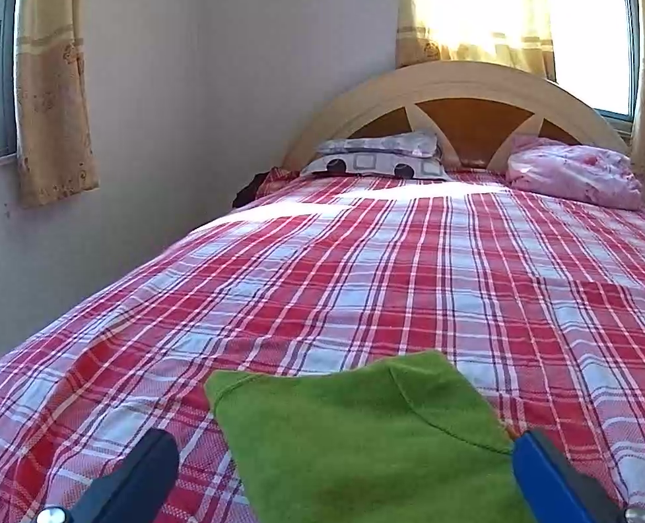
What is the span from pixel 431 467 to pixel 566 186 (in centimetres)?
142.7

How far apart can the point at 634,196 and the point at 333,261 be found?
128.3 cm

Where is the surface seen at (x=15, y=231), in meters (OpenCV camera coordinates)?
(-1.035, -0.141, 1.071)

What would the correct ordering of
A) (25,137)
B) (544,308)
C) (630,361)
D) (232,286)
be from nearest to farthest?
1. (630,361)
2. (544,308)
3. (232,286)
4. (25,137)

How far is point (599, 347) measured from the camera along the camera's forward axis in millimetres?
416

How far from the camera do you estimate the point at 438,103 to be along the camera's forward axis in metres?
1.746

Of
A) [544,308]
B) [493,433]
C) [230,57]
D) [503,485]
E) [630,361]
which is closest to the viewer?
[503,485]

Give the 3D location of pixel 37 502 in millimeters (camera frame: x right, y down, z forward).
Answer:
(-252, 195, 234)

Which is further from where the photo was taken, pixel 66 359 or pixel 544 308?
pixel 544 308

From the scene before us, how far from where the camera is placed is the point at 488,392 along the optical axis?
1.184 ft

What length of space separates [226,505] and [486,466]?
0.188 m

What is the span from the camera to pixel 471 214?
40.12 inches

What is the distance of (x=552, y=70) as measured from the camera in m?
1.542

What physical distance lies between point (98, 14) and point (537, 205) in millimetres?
1822

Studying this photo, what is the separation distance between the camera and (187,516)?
0.756 feet

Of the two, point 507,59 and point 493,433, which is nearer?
point 493,433

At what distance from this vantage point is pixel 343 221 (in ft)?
3.205

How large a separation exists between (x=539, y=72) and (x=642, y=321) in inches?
62.81

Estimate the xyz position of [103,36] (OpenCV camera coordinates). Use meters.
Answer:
(-0.917, -0.975, 1.319)

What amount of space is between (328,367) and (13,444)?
34.9 centimetres

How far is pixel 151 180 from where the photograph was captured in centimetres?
177.7

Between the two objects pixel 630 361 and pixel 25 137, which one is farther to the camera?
pixel 25 137

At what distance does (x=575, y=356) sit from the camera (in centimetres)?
40.5
